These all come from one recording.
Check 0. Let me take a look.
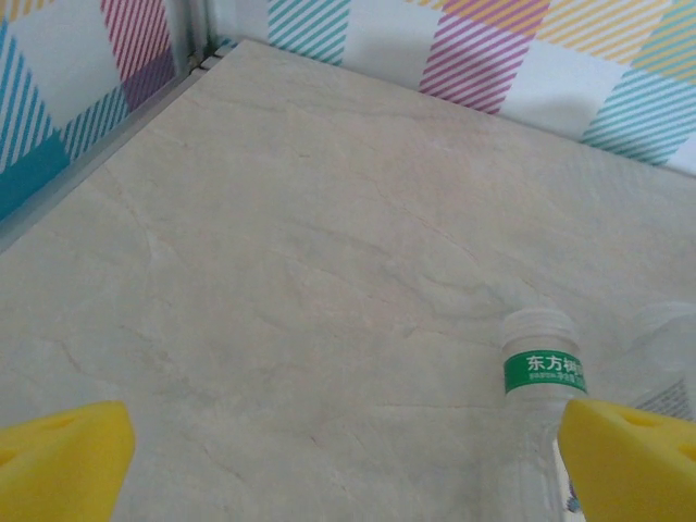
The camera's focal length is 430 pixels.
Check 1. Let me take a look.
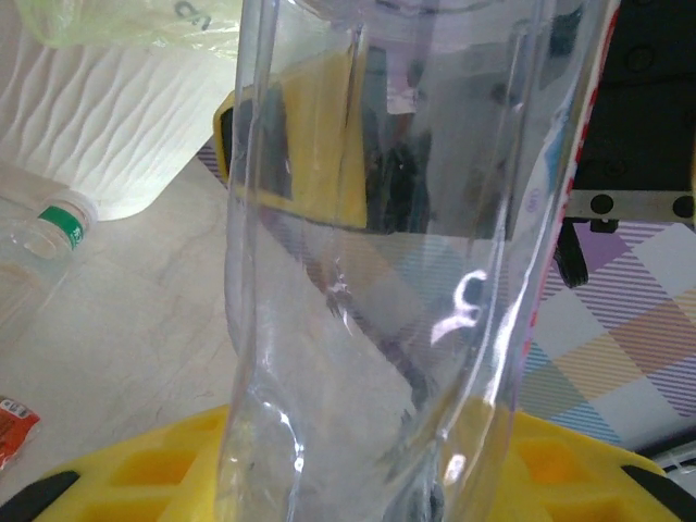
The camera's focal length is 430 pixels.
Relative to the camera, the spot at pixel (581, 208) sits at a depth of 13.2 cm.
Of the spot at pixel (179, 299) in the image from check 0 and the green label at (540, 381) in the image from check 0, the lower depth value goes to the green label at (540, 381) in the image from check 0.
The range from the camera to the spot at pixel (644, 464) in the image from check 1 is 6.3 cm.
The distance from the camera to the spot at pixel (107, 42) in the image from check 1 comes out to 25.6 cm.
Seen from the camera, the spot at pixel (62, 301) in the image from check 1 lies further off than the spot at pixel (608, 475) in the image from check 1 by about 28.0 cm.
